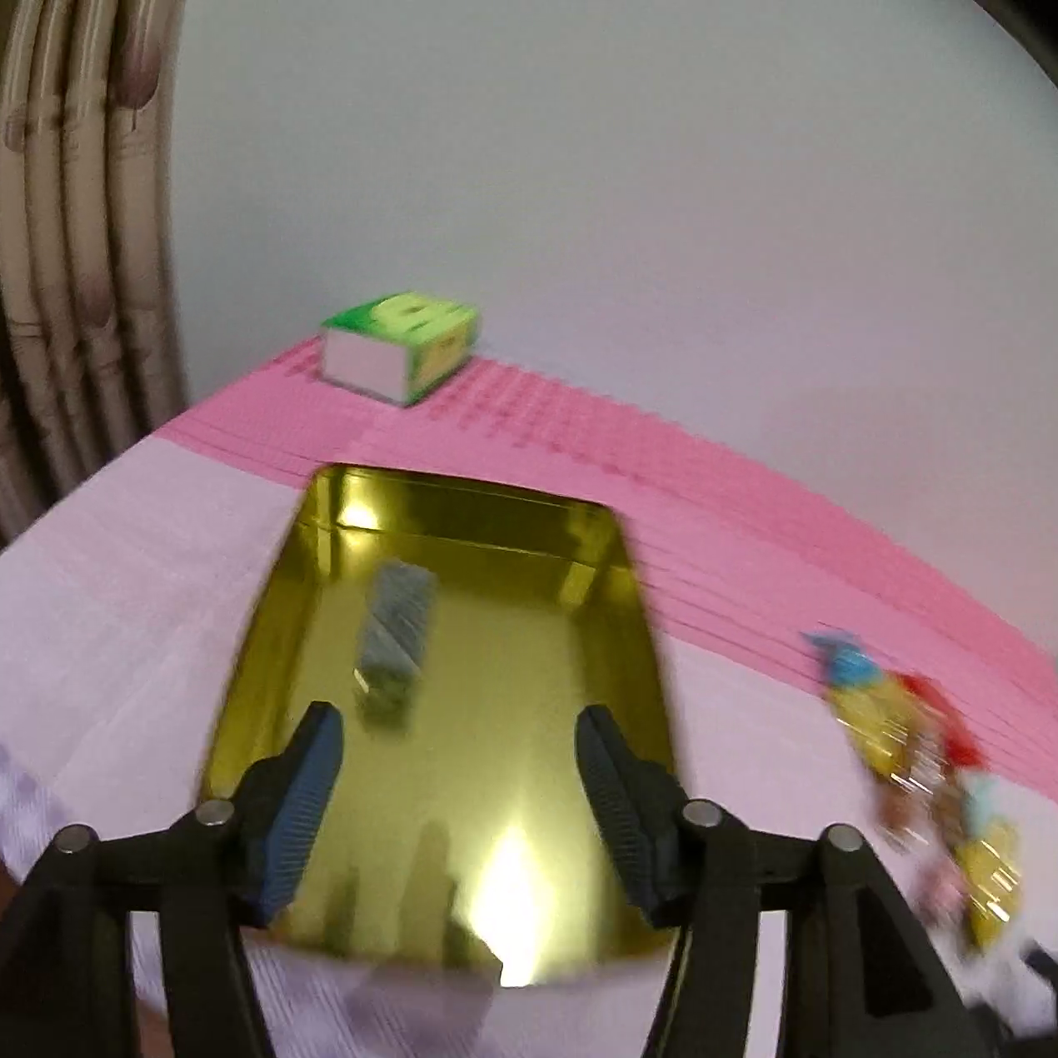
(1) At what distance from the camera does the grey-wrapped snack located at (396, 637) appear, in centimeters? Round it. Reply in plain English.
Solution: Along the camera's viewing axis, the grey-wrapped snack located at (396, 637) is 22 cm out.
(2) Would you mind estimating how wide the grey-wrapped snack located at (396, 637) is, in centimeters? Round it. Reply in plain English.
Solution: In reality, the grey-wrapped snack located at (396, 637) is 3 cm wide.
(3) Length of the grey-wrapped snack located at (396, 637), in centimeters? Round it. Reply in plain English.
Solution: Measured end to end, the grey-wrapped snack located at (396, 637) is approximately 8 cm.
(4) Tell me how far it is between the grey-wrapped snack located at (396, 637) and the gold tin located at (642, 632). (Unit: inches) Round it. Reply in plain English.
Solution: From the grey-wrapped snack located at (396, 637) to the gold tin located at (642, 632) it is 5 in.
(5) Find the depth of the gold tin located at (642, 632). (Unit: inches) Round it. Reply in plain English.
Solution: The gold tin located at (642, 632) sits 9 in from the camera.
